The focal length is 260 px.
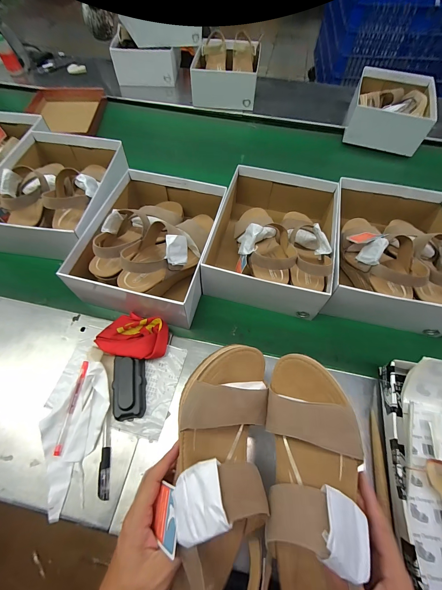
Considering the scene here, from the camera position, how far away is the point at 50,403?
0.432m

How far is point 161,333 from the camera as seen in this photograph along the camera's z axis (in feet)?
1.537

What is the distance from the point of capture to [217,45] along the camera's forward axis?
34.92 inches

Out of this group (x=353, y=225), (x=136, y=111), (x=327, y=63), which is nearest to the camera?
(x=353, y=225)

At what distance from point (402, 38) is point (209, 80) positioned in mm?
1759

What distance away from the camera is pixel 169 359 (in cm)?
47.1

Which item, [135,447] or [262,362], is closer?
[262,362]

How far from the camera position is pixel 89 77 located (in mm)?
1065

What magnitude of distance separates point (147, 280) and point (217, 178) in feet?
1.382

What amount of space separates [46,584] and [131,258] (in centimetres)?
119.9

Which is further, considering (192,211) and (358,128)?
(358,128)

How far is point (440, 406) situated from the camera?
1.413 ft

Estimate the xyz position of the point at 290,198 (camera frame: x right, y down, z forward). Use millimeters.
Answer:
(179, -247, 667)

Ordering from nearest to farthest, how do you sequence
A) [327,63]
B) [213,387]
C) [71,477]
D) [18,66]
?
[213,387] < [71,477] < [18,66] < [327,63]

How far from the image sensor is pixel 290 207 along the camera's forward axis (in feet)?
2.237

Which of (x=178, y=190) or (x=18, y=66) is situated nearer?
(x=178, y=190)

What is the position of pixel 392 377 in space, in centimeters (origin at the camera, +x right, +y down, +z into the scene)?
(27.4, 13.1, 41.4)

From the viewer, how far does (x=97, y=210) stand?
52.4cm

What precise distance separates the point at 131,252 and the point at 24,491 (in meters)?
0.399

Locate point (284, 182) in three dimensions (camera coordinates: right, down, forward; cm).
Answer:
(15.2, -26.7, 61.4)

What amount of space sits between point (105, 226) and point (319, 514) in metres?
0.513

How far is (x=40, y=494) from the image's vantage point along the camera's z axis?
1.216ft

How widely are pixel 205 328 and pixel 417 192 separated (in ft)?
1.838
